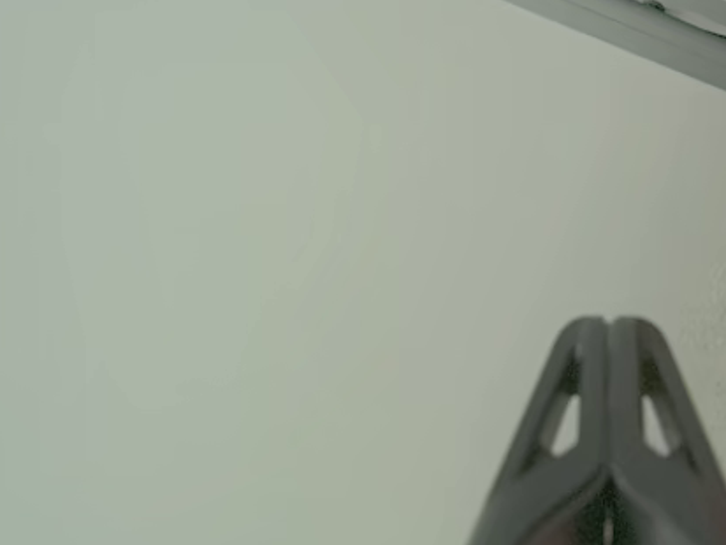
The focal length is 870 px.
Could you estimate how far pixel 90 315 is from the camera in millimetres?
923

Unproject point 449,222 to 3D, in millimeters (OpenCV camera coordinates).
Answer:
(75, -44, 766)

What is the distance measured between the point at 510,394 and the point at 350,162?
0.274 metres

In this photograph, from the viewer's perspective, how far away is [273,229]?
0.816 meters

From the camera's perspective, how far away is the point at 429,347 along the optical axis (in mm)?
841

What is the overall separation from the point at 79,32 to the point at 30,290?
275 mm

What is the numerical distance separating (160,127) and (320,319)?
0.213 m

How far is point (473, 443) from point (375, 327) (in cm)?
16.8

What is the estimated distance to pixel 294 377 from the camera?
2.952 feet

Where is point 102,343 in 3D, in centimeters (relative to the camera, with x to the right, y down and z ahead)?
(-24.1, 7.0, 93.7)

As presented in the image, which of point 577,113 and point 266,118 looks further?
point 266,118

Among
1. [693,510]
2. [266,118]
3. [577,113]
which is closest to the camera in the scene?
[693,510]

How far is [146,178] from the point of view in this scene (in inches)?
32.41

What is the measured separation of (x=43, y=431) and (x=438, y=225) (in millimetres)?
510

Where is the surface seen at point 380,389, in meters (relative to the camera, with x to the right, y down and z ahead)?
(0.019, 0.115, 0.884)

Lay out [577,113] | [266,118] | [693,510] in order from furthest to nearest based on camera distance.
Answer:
1. [266,118]
2. [577,113]
3. [693,510]

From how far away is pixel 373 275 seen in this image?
32.02 inches

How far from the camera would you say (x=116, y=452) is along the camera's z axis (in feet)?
3.329

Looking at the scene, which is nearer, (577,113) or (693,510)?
(693,510)

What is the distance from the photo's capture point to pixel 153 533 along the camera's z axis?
107.7 cm

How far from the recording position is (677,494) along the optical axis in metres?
0.069

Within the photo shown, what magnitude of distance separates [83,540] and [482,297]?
59.5cm
